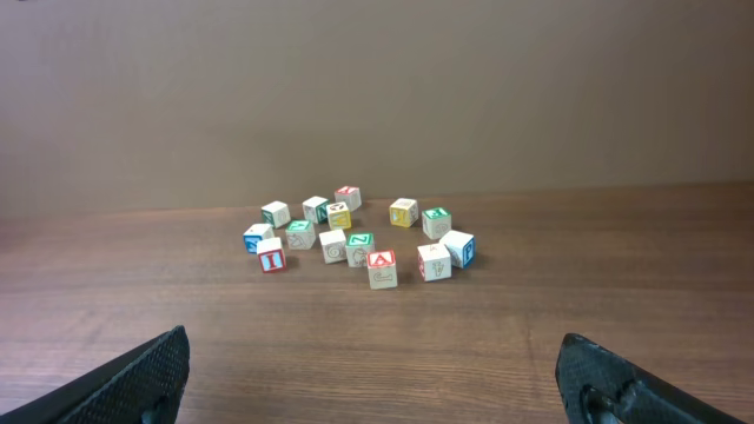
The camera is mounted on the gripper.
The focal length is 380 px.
Question: From the camera's view, if a tape measure were pulled out from the gripper to reach the plain whitish cube at <436, 266>, which way would it extend, right or left?
Answer: Right

Question: If this photo were flipped horizontally, would the stray cube at <460, 242> appear on the left or right side of the gripper?
Answer: Left

